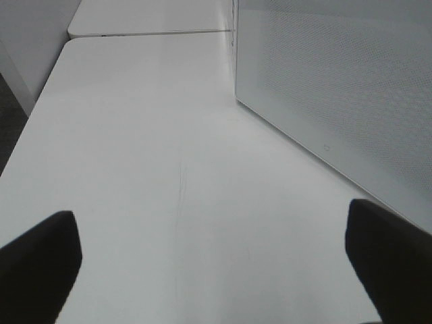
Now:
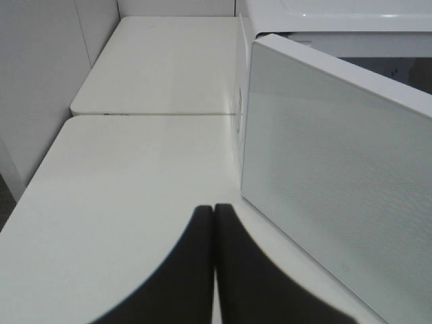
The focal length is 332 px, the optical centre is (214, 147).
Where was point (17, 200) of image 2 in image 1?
[28, 115]
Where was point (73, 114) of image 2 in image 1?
[71, 37]
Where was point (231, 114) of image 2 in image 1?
[226, 30]
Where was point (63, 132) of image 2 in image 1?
[64, 53]
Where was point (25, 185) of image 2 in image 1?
[35, 101]
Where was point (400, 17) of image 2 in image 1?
out of view
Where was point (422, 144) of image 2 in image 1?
[390, 10]
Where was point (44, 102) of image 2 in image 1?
[42, 22]
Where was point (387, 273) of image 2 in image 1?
[362, 144]
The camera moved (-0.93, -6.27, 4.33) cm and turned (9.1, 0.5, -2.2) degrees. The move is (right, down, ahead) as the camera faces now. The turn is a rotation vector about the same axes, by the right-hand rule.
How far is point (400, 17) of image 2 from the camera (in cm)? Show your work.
In image 1: out of view, so can't triangulate
Estimated depth ~ 39.9 cm
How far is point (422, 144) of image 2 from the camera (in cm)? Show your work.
In image 1: (390, 10)
Lens distortion: small
Without the rotation = (390, 10) rotated by (-9.1, -0.5, 2.2) degrees = (382, 75)
Disparity in y = 75 - 144 = -69 px
Pixels from centre = 75 - 147 = -72 px
Depth = (focal length * move down - pixels from centre * move ahead) / disparity = (332 * (-6.27) - (-72) * 4.33) / (-69) = (-2081.64 - (-311.76)) / (-69) = -1769.88 / (-69) = 25.7 cm
